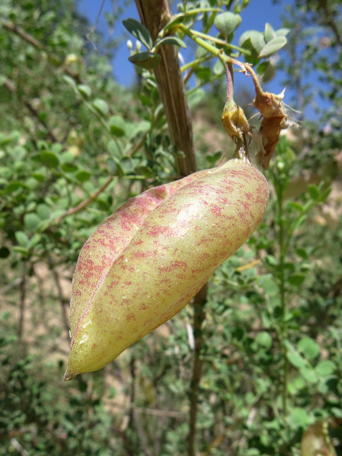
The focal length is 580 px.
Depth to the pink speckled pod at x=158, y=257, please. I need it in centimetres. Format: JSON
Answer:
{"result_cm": 11.1}
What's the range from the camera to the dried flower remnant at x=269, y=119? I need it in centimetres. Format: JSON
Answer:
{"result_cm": 13.7}
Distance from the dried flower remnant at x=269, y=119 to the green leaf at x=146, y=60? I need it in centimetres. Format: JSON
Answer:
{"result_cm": 3.2}
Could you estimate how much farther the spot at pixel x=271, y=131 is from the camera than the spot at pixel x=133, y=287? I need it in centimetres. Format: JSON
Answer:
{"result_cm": 2.7}
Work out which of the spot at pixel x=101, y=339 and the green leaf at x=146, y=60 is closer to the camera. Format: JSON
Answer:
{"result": "spot at pixel x=101, y=339"}
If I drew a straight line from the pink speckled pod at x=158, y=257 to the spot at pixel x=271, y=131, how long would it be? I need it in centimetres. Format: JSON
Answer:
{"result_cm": 4.7}
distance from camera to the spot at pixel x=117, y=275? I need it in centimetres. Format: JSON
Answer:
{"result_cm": 11.2}
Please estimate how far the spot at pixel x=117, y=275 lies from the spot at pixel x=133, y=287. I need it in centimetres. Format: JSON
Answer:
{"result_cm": 0.4}
